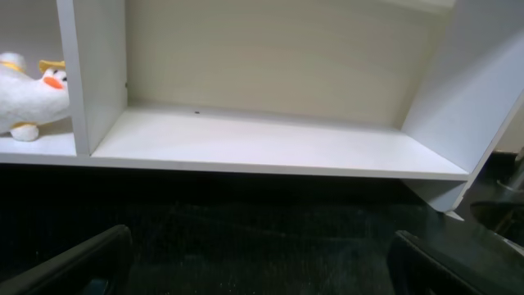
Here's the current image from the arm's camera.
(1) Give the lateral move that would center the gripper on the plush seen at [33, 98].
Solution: left: 9.8 inches
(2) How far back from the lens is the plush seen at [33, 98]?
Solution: 11.3 inches
